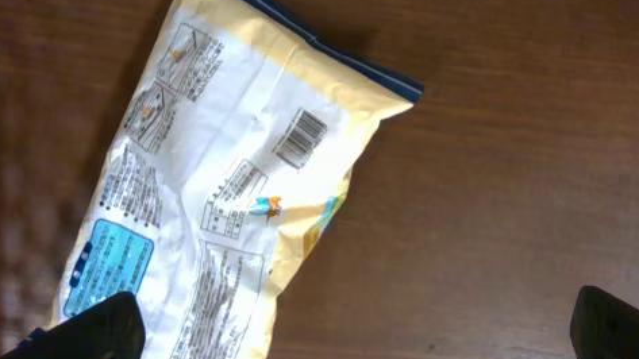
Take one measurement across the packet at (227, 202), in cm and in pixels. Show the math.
True size ≈ 11.7 cm
Edges: (114, 141), (311, 248)
Apparent size = √((311 - 114)² + (248 - 141)²) = 224 px
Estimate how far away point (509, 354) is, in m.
0.26
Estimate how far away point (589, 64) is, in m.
0.23
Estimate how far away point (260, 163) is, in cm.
20.8
